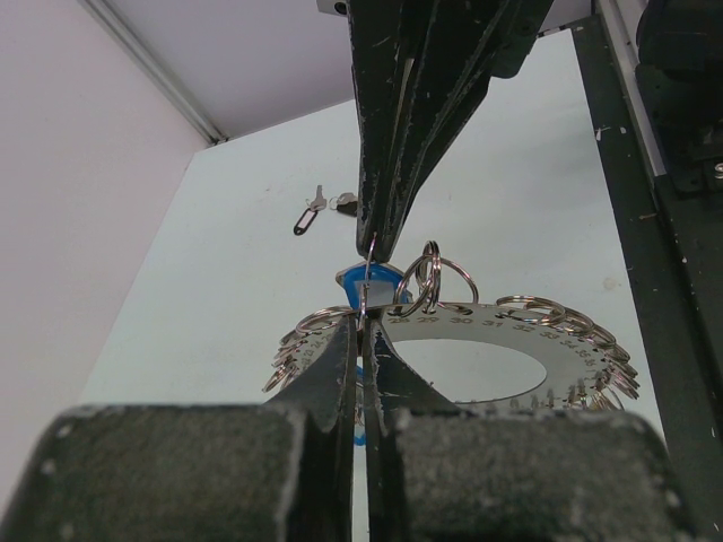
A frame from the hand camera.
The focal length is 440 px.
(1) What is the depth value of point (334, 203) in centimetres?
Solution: 61.5 centimetres
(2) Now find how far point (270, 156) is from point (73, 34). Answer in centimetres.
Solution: 35.7 centimetres
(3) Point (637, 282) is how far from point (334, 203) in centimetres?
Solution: 37.9 centimetres
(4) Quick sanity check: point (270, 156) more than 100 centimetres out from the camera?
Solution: No
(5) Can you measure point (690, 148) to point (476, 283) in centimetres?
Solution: 23.6 centimetres
